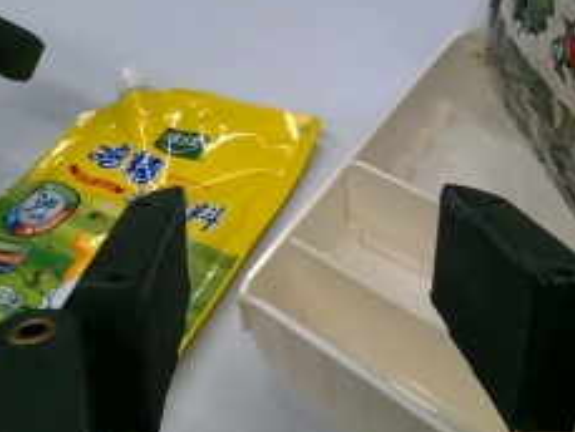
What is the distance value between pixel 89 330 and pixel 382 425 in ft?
0.428

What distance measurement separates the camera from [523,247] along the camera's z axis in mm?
80

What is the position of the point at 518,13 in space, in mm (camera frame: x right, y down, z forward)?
(99, -87, 234)

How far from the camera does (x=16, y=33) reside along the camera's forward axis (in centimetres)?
26.6

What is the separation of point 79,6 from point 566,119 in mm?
394

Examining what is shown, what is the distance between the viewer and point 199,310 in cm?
25.8

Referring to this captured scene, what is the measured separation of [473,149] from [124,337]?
0.282 metres

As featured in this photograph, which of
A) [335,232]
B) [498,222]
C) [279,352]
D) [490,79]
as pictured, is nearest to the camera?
[498,222]

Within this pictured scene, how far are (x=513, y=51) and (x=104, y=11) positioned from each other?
33.6cm

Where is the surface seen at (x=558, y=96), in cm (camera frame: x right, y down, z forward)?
(10.6, -4.7, 21.5)

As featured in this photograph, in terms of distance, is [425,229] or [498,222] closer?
[498,222]

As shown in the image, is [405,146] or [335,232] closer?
[335,232]

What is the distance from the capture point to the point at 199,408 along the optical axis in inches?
9.49

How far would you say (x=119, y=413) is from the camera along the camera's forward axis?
0.075 meters

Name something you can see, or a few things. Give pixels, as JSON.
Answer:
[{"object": "pouch", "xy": [136, 182]}, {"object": "tray", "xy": [337, 264]}]

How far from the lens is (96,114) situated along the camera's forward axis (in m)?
0.344

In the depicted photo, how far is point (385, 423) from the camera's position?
17.3cm

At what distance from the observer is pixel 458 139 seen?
1.053 feet
